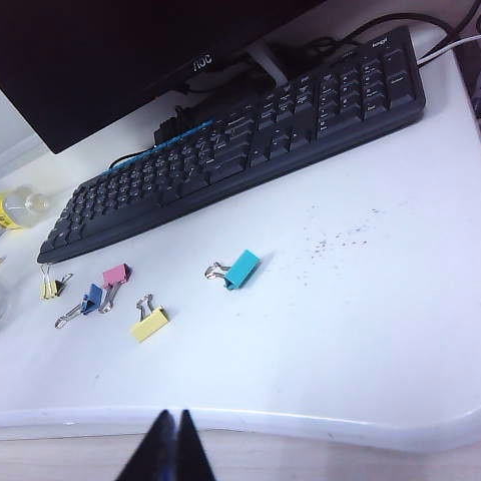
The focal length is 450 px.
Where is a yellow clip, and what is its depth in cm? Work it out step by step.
Location: (149, 323)
Opposite edges: (130, 328), (159, 306)
Size in pixels = √((159 − 130)² + (328 − 306)²) = 36 px
True size ≈ 2.7 cm
Depth = focal length × true size / size in pixels = 450 × 2.7 / 36 = 33.8 cm
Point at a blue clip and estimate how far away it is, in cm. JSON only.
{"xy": [236, 275], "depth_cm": 29.5}
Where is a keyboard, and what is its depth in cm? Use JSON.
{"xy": [341, 105], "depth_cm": 37.3}
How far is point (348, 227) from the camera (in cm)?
28.6
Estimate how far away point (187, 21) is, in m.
0.46
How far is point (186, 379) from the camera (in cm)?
26.2
